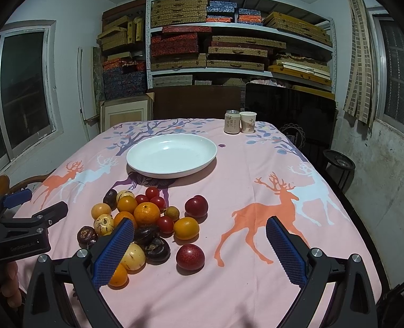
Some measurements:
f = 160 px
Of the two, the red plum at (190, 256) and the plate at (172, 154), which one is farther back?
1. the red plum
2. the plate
2

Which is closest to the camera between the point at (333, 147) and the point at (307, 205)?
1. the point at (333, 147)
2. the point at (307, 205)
2

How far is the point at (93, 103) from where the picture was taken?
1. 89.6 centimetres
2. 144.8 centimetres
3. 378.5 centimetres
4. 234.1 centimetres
2

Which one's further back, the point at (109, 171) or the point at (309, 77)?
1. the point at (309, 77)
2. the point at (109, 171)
1

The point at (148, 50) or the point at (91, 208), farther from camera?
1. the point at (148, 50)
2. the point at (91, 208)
1

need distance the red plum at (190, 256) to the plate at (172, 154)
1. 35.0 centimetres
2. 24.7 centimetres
1

